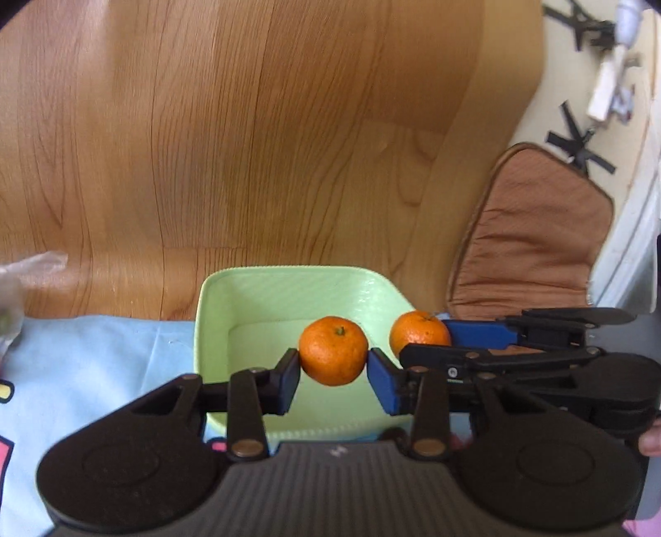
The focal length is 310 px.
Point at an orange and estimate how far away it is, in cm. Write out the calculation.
Pixel: (334, 343)
Opposite edges: (298, 351), (367, 351)
Size in pixels = 367 - 298 = 69 px
True size ≈ 3.1 cm
Depth = focal length × true size / size in pixels = 310 × 3.1 / 69 = 13.9 cm
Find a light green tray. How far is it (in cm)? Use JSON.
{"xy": [253, 312], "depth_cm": 27.0}
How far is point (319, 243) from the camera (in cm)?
30.4
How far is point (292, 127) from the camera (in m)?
0.22
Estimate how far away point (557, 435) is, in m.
0.05
